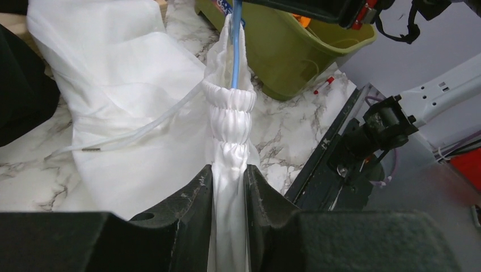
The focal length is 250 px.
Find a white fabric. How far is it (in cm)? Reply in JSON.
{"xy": [231, 101], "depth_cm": 13.7}
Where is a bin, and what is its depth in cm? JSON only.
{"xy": [292, 51], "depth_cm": 42.7}
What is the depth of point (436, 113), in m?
0.415
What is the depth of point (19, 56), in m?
0.281
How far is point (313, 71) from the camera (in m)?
0.458
